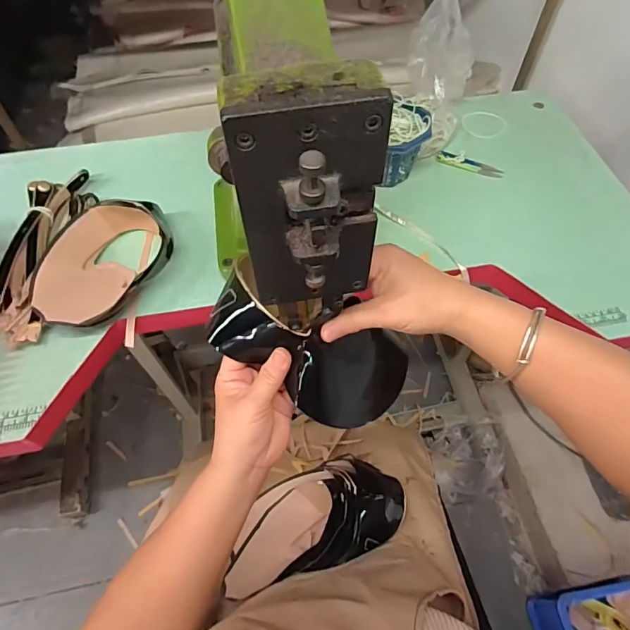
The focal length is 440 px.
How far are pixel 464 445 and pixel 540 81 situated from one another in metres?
1.028

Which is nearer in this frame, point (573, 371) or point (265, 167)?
point (265, 167)

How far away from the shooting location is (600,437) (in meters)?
0.298

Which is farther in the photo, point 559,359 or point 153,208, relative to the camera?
point 153,208

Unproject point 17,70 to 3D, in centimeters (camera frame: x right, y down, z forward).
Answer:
(-118.7, -97.3, 176.2)

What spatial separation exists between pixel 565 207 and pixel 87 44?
191.3 centimetres

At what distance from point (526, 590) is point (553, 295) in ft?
2.586

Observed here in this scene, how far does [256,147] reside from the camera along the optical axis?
20.2 centimetres

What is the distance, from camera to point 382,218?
63.0cm

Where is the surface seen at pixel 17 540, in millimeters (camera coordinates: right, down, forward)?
(-696, 529, 1036)

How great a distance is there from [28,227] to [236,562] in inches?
20.36

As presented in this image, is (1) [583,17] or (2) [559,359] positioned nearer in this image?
(2) [559,359]

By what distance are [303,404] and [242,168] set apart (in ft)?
0.710

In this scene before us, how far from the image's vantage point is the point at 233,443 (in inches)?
14.20

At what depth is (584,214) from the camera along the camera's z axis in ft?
2.027

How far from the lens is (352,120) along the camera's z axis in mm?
198

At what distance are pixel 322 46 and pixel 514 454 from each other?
41.57 inches

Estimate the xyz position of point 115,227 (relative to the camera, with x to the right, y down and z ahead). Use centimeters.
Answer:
(-27.0, -11.9, 59.9)

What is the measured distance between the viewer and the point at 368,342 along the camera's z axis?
379mm

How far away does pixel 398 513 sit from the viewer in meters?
0.567

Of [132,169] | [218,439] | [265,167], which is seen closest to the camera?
[265,167]

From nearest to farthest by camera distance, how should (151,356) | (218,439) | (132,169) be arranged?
(218,439), (132,169), (151,356)

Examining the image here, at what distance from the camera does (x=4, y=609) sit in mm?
982
